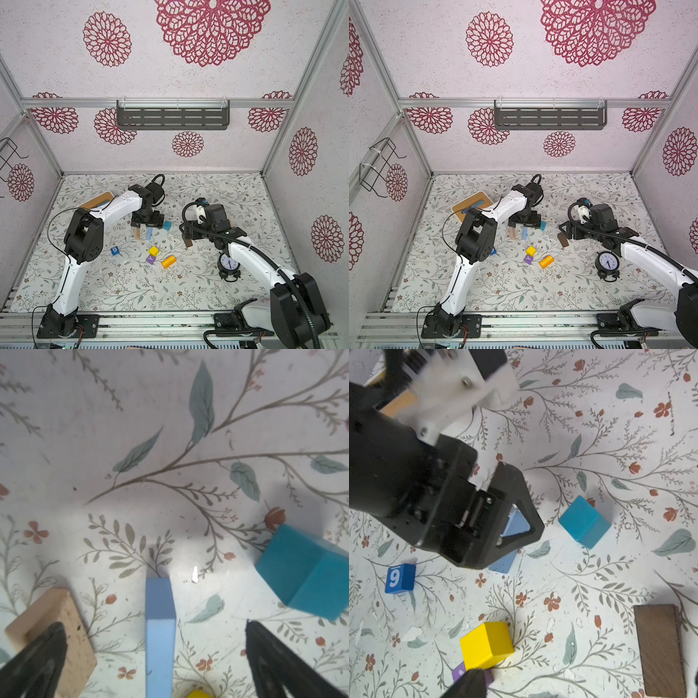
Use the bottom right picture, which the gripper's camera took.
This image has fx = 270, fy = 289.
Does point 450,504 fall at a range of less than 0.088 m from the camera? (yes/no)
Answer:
No.
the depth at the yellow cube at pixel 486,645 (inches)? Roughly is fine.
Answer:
10 in.
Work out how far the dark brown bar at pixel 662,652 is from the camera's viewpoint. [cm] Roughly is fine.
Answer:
17 cm.
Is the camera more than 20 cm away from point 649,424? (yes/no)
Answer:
Yes.
